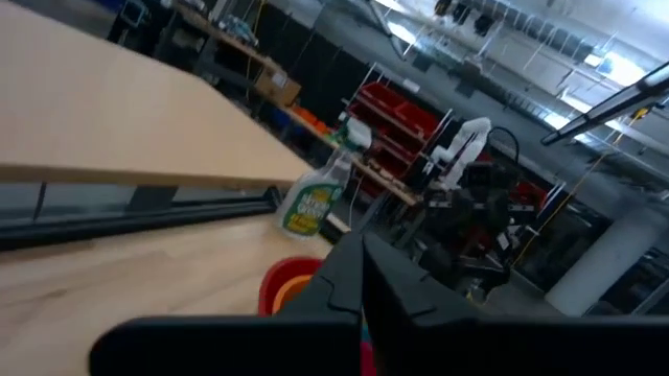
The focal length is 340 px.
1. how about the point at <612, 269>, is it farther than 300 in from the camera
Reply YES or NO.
NO
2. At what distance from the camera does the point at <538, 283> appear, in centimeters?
about 436.3 cm
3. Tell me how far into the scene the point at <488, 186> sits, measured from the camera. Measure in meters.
about 0.618 m
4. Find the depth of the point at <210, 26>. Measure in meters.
about 2.836 m
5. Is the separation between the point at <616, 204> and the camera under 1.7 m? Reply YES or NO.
NO
